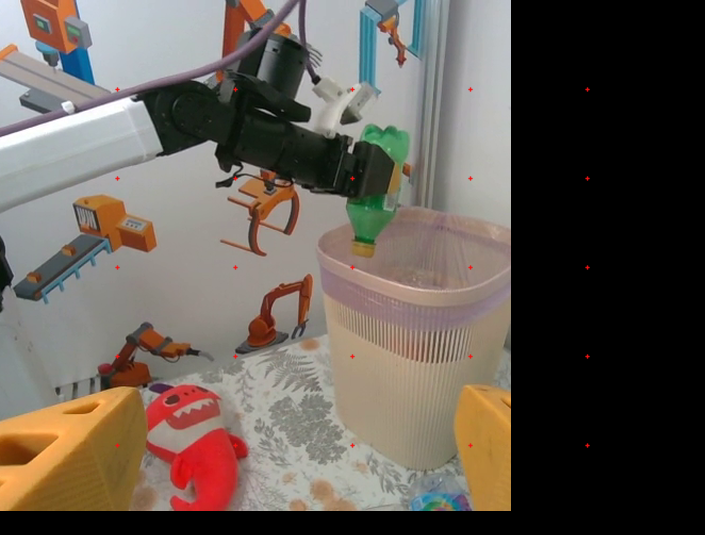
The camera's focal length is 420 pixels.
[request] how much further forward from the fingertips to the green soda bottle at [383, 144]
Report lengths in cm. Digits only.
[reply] 43.4
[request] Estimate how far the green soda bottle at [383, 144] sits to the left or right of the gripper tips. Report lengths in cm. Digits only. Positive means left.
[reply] -10.1
